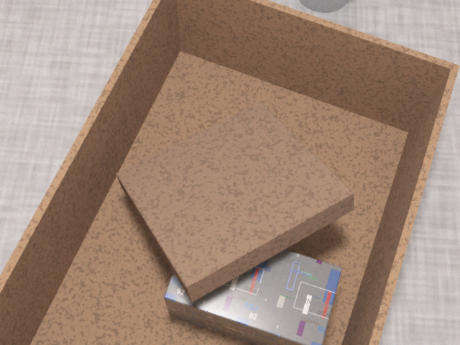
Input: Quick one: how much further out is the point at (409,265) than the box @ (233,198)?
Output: 9.5 centimetres.
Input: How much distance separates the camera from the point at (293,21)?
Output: 53.1 centimetres.
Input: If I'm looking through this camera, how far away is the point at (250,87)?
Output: 62.9 centimetres.
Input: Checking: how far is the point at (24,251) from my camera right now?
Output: 43.8 centimetres.
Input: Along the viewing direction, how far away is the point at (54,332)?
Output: 52.9 centimetres.
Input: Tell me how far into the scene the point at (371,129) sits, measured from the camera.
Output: 61.5 centimetres.
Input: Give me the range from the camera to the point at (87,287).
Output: 54.5 centimetres.
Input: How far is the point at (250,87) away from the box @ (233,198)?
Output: 19.3 centimetres.
